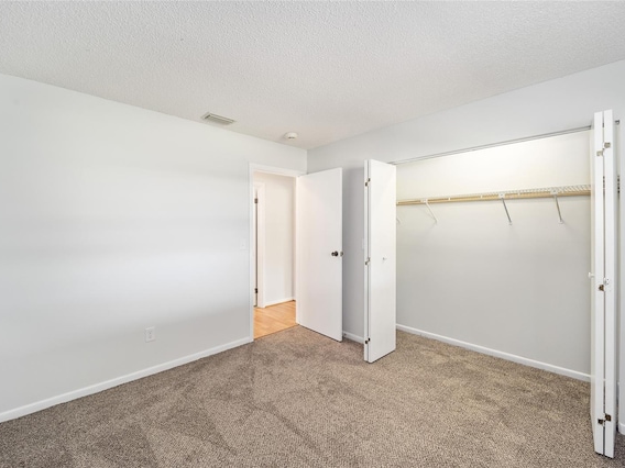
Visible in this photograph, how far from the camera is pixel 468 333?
312cm

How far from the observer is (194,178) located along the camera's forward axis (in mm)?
2995

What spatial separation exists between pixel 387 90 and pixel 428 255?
2000mm

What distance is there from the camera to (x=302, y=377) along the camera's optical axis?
2.59m

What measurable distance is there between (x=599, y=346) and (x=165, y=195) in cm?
344

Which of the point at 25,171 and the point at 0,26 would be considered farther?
the point at 25,171

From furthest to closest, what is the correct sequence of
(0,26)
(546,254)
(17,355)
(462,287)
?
(462,287), (546,254), (17,355), (0,26)

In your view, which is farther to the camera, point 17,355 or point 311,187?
point 311,187

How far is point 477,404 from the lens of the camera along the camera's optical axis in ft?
7.02

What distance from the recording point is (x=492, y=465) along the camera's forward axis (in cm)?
160

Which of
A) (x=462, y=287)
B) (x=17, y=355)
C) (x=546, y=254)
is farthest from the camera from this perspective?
(x=462, y=287)

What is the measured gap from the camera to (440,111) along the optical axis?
2756mm

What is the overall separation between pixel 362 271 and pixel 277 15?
2.59 meters

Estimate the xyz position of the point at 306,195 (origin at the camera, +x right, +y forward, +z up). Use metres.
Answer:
(-0.07, 3.83, 0.52)

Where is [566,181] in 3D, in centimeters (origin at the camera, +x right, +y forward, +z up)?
(231, 258, 48)

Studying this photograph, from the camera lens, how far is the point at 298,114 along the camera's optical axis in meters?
2.83

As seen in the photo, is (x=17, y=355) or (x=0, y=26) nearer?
(x=0, y=26)

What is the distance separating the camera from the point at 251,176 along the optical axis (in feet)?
11.3

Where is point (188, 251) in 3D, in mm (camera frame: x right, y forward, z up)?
(-1244, 2953, -172)

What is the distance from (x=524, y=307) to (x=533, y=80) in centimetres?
200

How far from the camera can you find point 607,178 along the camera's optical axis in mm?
1601

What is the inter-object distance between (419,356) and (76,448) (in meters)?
2.80

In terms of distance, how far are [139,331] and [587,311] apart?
12.9ft
